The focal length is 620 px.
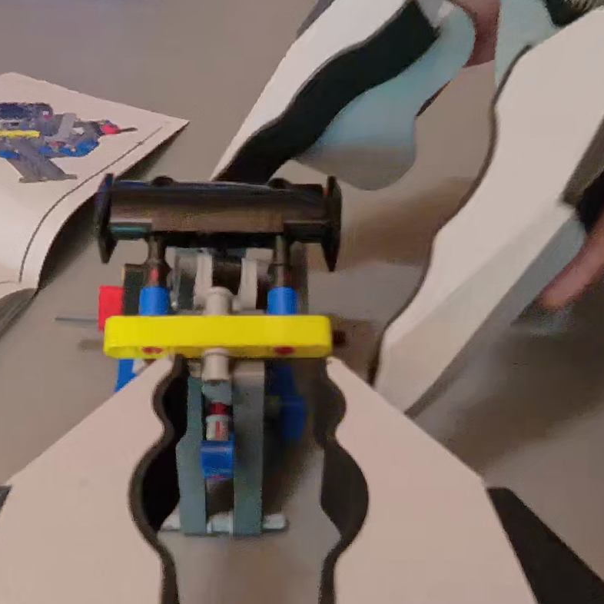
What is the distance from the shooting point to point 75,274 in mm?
246

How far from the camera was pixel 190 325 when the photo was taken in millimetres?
148

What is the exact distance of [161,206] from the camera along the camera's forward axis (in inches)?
6.53

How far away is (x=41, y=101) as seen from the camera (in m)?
0.322

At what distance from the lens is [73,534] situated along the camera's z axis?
7.8 cm
